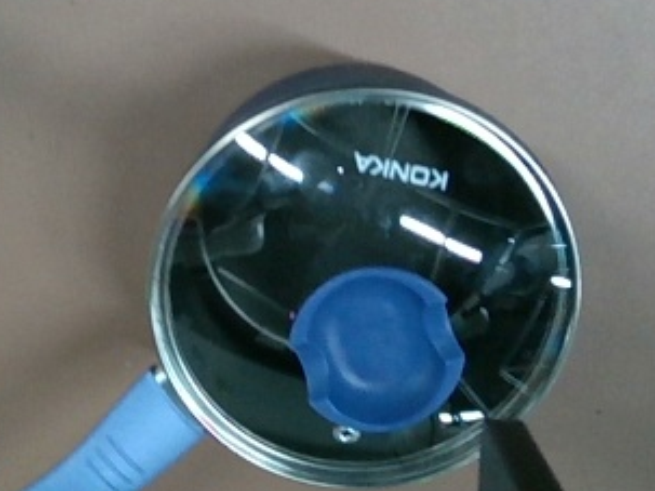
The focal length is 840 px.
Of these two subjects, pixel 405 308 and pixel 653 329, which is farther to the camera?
pixel 653 329

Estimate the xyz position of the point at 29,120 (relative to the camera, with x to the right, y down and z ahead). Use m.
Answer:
(-0.142, -0.060, 0.388)

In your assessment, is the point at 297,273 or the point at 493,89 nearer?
the point at 297,273

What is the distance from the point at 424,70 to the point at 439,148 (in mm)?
90

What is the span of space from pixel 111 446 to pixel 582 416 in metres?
0.248

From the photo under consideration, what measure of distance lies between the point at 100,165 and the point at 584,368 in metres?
0.268

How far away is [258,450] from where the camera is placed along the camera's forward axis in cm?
35.3

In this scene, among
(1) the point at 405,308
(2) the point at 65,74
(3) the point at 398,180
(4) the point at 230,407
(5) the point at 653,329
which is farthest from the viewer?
(5) the point at 653,329

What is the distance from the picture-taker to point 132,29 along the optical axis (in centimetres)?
37.6

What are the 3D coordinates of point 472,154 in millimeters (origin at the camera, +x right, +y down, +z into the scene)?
(54, -35, 316)

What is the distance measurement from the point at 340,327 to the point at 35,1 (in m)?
0.211

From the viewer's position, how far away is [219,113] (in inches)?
15.44

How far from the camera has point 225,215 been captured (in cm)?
34.0

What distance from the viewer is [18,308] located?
16.58 inches

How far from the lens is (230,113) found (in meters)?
0.392

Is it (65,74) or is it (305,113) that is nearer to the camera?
(305,113)

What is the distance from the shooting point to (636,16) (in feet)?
1.272

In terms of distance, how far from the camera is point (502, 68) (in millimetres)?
393

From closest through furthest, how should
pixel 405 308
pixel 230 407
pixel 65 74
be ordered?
pixel 405 308 → pixel 230 407 → pixel 65 74

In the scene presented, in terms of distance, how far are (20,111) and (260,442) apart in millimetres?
188

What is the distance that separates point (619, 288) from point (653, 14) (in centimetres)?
13.8

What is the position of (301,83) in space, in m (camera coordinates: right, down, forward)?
(-0.011, -0.067, 0.342)

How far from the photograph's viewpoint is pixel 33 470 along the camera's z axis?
454 mm
